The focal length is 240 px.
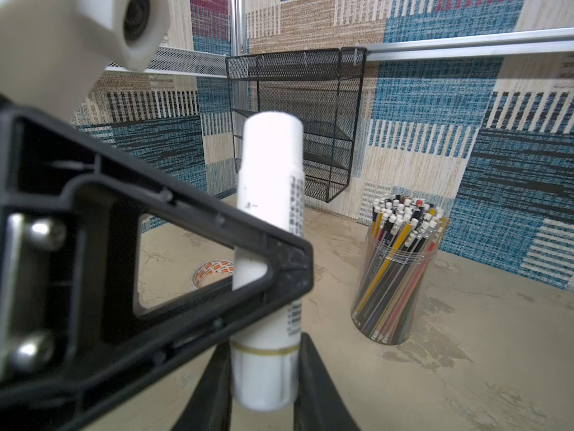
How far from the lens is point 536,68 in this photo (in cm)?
45.6

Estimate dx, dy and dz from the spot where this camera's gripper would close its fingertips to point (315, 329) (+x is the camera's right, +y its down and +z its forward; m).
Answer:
(0.052, 0.113, 0.285)

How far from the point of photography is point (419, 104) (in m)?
0.561

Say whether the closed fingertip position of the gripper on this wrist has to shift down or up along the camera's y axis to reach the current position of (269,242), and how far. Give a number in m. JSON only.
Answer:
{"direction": "up", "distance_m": 0.042}

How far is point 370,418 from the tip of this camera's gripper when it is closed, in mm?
271

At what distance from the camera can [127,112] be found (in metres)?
0.542

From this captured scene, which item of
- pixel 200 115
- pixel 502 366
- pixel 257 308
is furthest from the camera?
pixel 200 115

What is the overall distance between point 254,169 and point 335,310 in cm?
38.0

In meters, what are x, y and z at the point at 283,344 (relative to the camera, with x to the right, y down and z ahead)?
(-0.002, 0.037, 0.076)

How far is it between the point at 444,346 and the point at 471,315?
9.4 centimetres

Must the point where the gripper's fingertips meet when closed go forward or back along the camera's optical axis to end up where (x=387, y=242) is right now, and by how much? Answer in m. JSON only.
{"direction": "forward", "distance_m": 0.217}

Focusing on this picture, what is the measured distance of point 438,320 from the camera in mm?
411

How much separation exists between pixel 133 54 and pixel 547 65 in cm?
63.6

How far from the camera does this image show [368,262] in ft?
1.151

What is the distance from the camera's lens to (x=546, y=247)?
52.5cm

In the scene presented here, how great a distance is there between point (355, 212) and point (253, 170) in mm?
668

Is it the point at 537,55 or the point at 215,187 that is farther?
the point at 215,187

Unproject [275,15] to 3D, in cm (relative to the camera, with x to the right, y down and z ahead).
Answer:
(-3.4, -51.0, 65.6)

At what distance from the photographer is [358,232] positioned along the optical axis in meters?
0.640

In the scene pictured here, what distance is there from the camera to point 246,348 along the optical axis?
75mm

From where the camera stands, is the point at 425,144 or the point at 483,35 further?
the point at 425,144

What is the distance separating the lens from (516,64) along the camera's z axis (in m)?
0.465

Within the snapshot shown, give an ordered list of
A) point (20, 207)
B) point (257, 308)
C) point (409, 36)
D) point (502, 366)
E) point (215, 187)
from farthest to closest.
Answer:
point (215, 187)
point (409, 36)
point (502, 366)
point (257, 308)
point (20, 207)

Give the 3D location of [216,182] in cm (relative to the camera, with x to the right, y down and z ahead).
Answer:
(-24.9, -10.8, 82.8)

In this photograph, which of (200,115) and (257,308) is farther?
(200,115)

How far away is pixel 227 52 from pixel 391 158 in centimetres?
56.3

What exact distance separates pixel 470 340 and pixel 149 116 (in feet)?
2.514
